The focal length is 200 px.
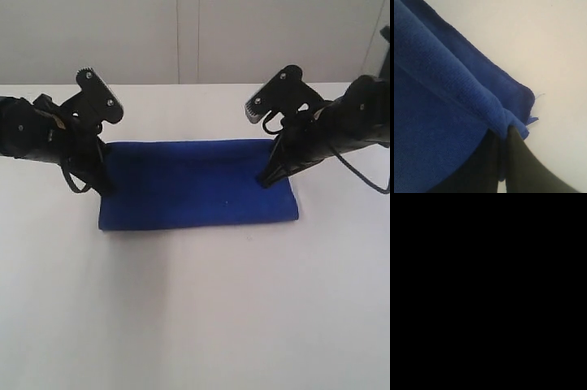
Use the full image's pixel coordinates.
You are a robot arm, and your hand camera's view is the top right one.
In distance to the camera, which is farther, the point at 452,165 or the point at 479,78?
the point at 479,78

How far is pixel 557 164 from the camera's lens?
210 millimetres

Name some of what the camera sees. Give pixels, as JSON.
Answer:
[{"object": "blue towel", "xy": [426, 92]}]

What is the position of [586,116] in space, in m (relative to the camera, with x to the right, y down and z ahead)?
(0.116, 0.024, 0.237)

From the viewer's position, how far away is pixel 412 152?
178 mm

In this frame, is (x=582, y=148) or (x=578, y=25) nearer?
(x=582, y=148)

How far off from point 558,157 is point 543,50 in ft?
0.415

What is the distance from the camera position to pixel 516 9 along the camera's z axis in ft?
0.807

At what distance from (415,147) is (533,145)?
11.3cm

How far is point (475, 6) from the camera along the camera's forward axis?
9.00 inches

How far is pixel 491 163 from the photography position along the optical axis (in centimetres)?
7.8

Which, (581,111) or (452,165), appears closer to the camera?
(452,165)

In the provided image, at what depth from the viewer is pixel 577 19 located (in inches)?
10.78

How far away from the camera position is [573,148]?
0.220 metres

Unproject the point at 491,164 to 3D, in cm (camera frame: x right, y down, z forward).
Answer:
(0.1, 2.6, 7.8)

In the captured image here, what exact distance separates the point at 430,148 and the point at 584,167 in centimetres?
16.4

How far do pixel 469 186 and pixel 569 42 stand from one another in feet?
0.811

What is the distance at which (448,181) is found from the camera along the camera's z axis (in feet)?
0.216
